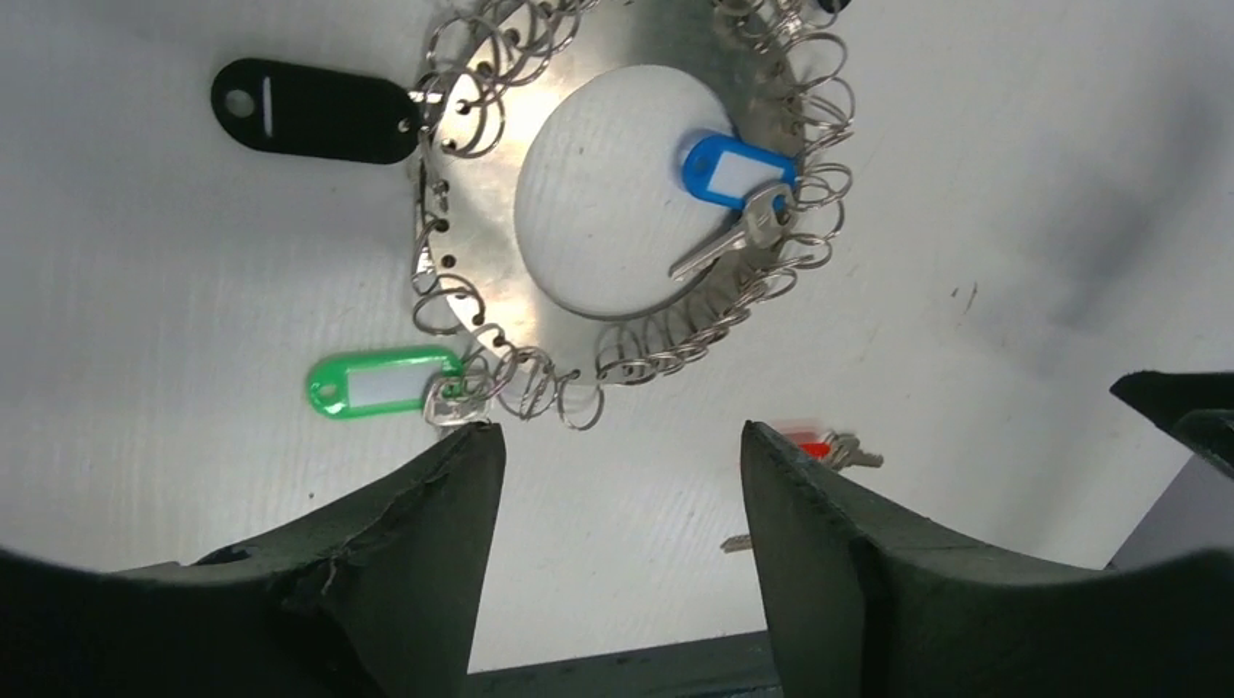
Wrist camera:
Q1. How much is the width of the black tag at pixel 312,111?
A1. roughly 2.0 centimeters

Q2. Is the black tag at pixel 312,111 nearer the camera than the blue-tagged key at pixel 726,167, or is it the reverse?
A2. Closer: the black tag

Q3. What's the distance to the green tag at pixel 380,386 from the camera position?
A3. Around 19.6 centimeters.

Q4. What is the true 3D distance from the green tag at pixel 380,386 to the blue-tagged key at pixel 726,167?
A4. Around 13.2 centimeters, point to point.

